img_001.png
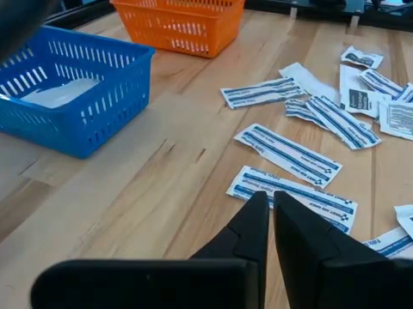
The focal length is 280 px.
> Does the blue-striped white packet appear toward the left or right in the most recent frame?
Right.
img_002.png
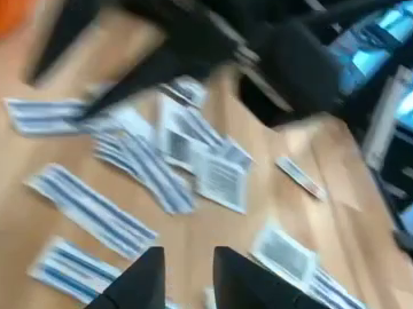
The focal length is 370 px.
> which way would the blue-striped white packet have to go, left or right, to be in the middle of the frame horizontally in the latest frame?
Right.
